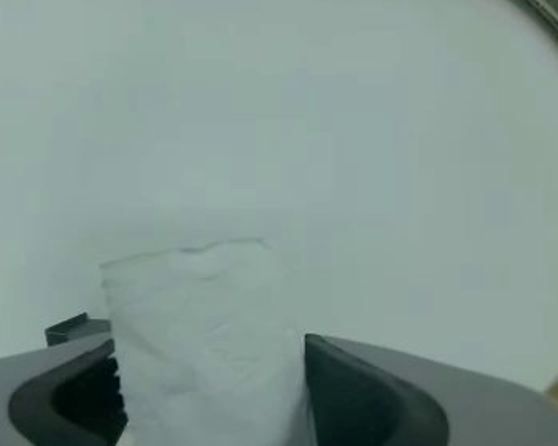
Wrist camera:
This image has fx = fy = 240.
farther of the surface at (315, 191) and the surface at (368, 83) ... surface at (368, 83)
estimated depth of the surface at (242, 188) (cm) ... 28.9
the surface at (428, 105) depth (cm) ... 38.7
the surface at (223, 176) depth (from camera) (cm) ... 28.6
measured depth of the surface at (277, 200) (cm) ... 29.7
3D distance between the surface at (315, 191) and the surface at (368, 83) (cm) ... 21.8
the surface at (43, 296) camera distance (cm) ... 21.2
